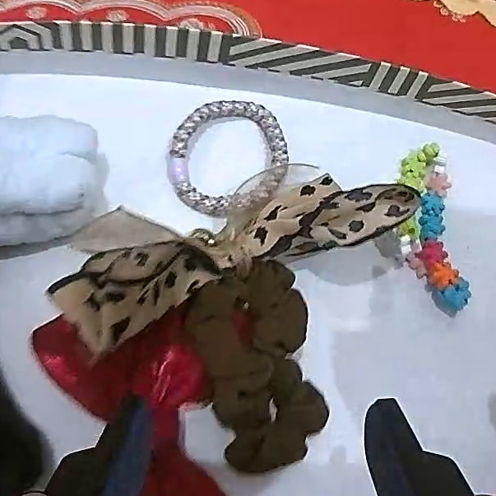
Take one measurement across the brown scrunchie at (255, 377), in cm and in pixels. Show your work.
Physical size ≈ 7.2 cm
Opposite edges: (232, 275), (291, 463)
Size in pixels = √((291 − 232)² + (463 − 275)²) = 197 px
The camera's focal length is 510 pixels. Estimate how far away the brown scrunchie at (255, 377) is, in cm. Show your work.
Distance from the camera = focal length × physical size ÷ size in pixels = 510 × 7.2 ÷ 197 = 18.6 cm
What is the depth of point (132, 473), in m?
0.10
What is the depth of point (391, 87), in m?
0.23
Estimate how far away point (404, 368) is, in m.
0.21
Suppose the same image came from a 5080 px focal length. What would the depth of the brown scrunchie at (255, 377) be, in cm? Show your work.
Distance from the camera = focal length × physical size ÷ size in pixels = 5080 × 7.2 ÷ 197 = 185.7 cm
